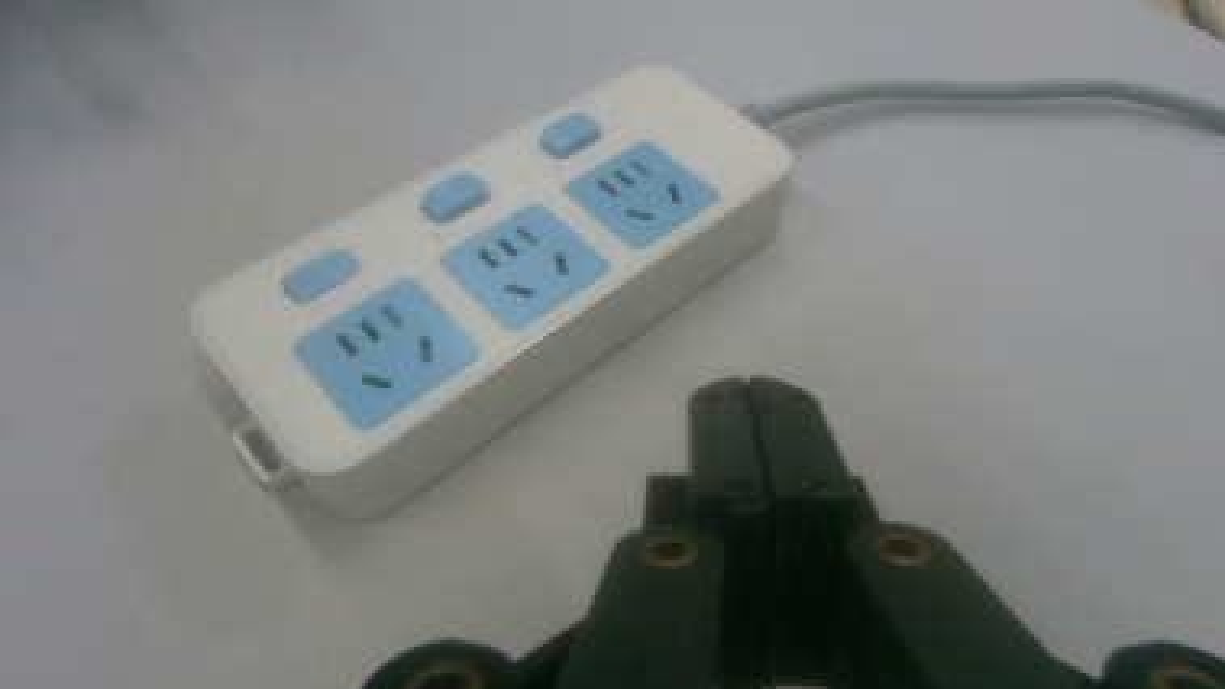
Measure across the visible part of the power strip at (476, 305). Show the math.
Actual size ~ 17.6 cm
Opposite edges: (233, 432), (784, 147)
Size in pixels = sqrt((784 - 233)**2 + (432 - 147)**2) = 620 px
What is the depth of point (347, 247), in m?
0.19
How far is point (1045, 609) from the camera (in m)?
0.18
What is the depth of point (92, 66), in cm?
25.9
